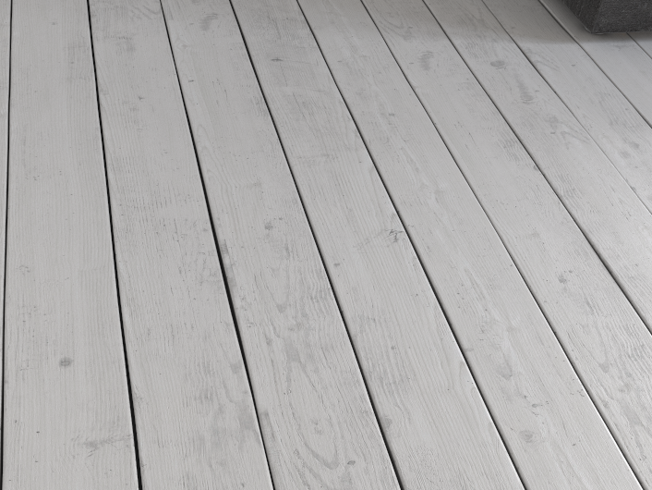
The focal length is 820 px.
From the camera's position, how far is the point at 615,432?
1.24 metres

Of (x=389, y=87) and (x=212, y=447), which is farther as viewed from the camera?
(x=389, y=87)

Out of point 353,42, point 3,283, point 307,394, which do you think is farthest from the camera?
point 353,42

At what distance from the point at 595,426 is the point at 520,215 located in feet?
1.56

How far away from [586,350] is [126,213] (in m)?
0.83

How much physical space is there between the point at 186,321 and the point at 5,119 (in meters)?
0.64

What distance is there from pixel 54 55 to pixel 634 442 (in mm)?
1410

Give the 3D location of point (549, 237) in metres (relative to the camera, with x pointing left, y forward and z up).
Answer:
(-0.42, 1.55, 0.01)

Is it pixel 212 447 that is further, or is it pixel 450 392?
pixel 450 392

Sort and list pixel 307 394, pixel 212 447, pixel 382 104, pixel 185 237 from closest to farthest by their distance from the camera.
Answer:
pixel 212 447, pixel 307 394, pixel 185 237, pixel 382 104

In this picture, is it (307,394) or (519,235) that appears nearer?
(307,394)

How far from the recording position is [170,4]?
2029 mm

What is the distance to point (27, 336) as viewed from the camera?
4.14 feet

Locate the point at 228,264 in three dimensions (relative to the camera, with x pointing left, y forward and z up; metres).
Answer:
(0.17, 1.41, -0.03)

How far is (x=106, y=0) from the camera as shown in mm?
2011

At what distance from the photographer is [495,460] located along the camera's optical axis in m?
1.19

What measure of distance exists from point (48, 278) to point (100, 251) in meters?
0.10

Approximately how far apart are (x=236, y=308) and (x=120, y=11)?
0.99m

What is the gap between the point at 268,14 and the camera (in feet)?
6.71

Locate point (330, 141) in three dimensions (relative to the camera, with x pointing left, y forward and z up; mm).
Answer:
(-9, 1693, 213)

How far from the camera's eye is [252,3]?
2079mm

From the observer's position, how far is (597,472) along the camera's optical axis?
3.90ft

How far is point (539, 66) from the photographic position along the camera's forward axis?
2.01 m
